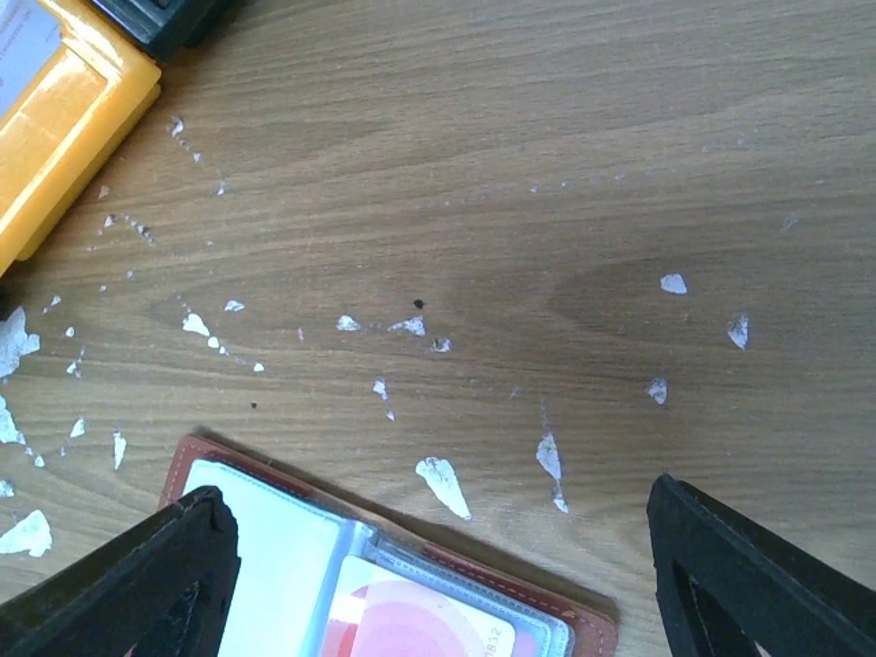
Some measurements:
I'm trying to figure out where the white scrap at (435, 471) is compared to the tips of the gripper fingers. Can you give me x, y, z in cm? The axes follow the camera: x right, y down, z forward.

(-0.2, 1.1, 7.3)

